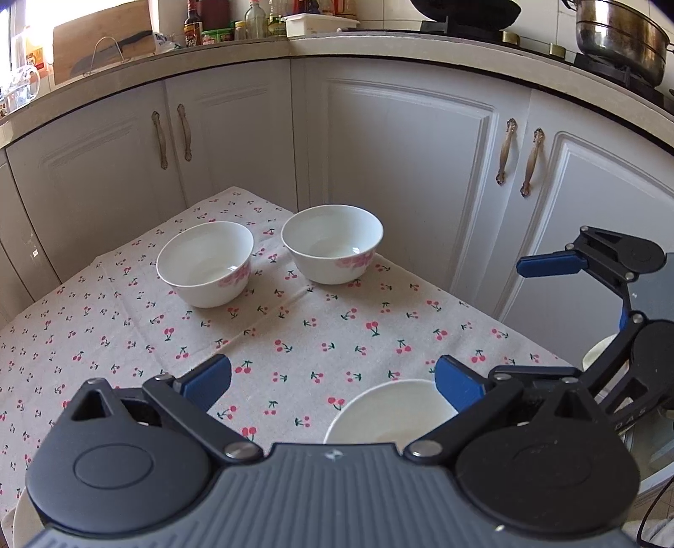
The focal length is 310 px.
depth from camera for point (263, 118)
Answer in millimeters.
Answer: 767 mm
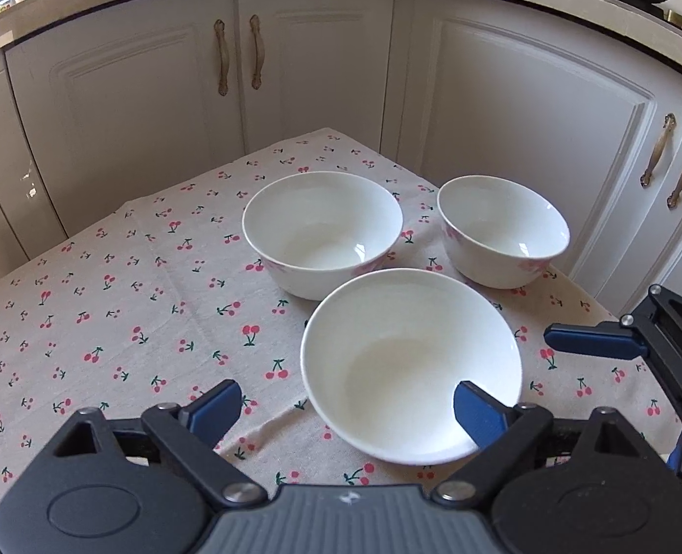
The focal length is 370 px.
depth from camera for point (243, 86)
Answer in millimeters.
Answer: 584 mm
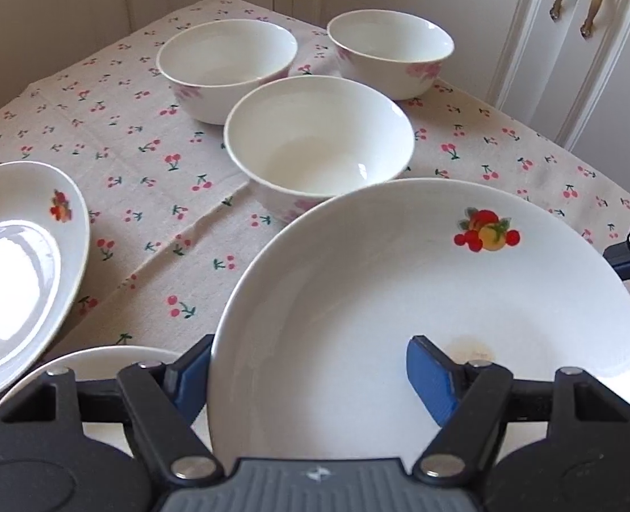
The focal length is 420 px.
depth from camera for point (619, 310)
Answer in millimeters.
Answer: 149 mm
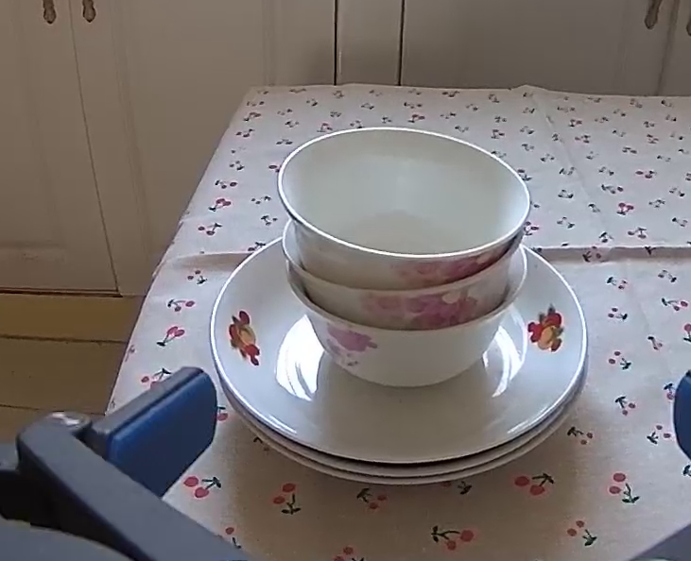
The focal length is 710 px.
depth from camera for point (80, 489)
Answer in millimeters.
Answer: 81 mm
